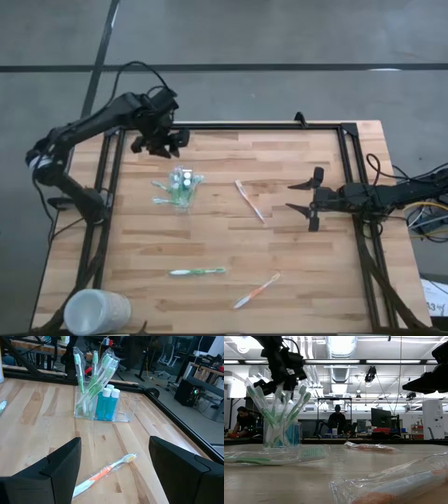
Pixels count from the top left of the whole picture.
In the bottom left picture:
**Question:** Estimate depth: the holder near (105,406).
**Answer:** ~437 millimeters

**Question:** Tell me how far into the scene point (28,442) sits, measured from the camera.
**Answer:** ~314 millimeters

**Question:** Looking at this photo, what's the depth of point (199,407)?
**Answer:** ~3351 millimeters

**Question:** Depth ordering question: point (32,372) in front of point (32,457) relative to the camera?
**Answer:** no

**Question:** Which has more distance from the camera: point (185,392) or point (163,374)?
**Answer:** point (163,374)

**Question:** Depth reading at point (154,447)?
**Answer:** ~110 millimeters

